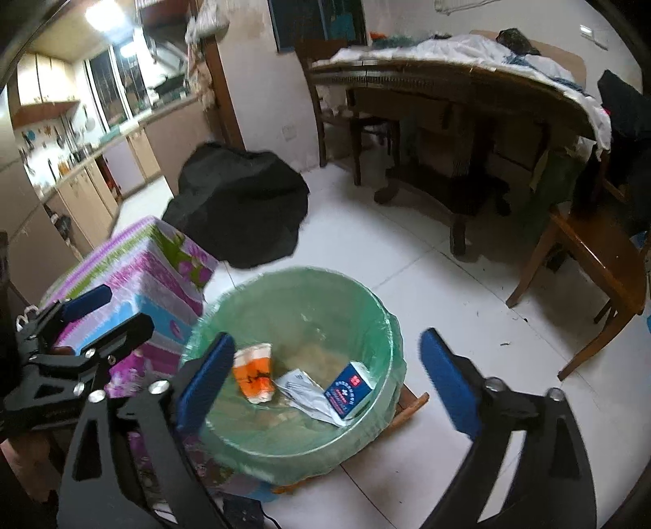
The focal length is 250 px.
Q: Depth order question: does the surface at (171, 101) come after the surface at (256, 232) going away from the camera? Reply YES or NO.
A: YES
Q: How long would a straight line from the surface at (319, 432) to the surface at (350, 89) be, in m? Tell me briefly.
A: About 1.007 metres, straight-line.
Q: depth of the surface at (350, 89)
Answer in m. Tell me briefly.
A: 0.752 metres or so.
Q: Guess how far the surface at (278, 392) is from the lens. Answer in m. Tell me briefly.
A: 0.344 metres, roughly.
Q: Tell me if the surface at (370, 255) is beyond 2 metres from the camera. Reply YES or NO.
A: NO
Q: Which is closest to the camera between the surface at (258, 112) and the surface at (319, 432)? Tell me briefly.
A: That would be the surface at (319, 432).
